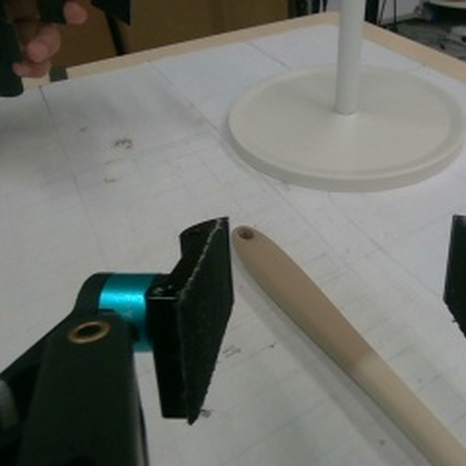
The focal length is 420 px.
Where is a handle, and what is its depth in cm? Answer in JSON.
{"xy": [323, 321], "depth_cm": 21.1}
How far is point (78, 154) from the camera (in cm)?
35.6
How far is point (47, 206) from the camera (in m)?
0.30
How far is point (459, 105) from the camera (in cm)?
37.3
